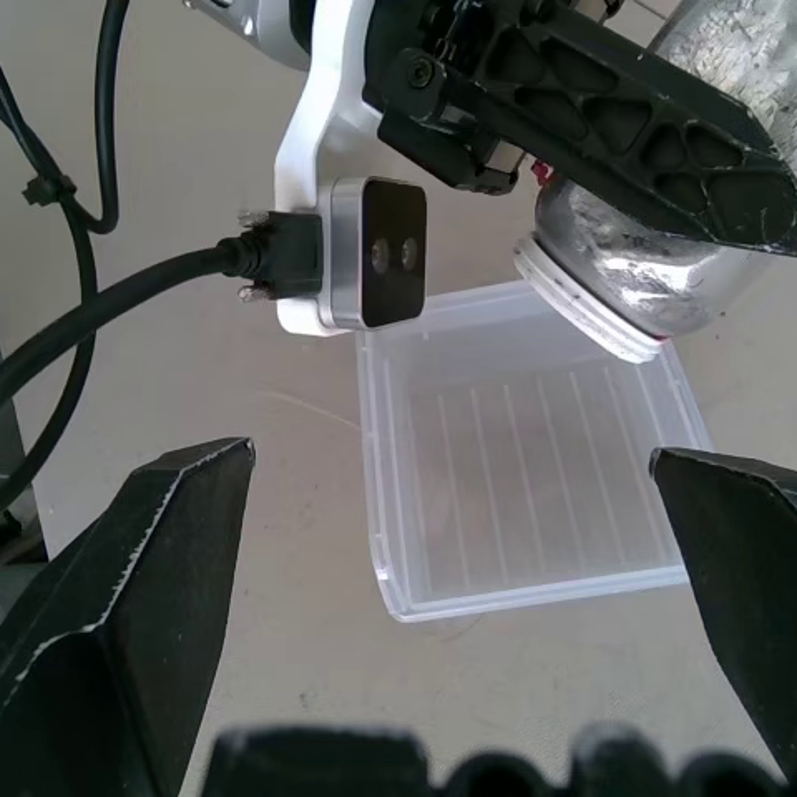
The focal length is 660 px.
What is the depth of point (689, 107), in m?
0.113
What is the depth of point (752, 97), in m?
0.116
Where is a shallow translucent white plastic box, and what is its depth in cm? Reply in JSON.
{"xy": [515, 469], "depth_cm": 25.2}
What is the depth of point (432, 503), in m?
0.252
